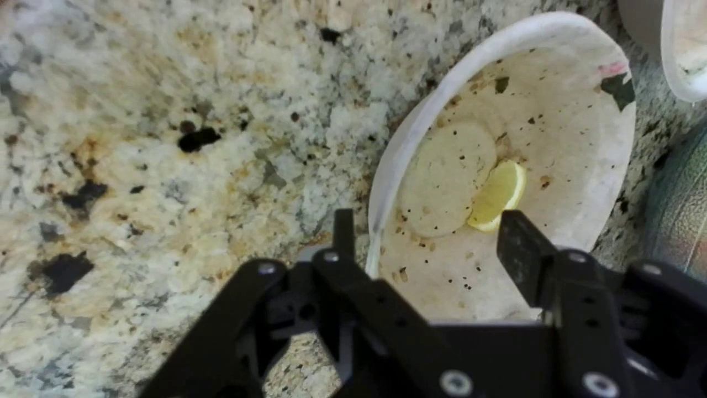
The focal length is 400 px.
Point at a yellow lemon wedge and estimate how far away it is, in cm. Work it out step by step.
Position in the image: (500, 193)
Endpoints: (478, 230), (519, 164)
Apparent size = √((519 − 478)² + (230 − 164)²) = 78 px
True size ≈ 5.3 cm
Depth = focal length × true size / apparent size = 400 × 5.3 / 78 = 27.2 cm
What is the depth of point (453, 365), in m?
0.072
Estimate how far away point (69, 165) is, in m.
0.159
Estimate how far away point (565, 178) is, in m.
0.268
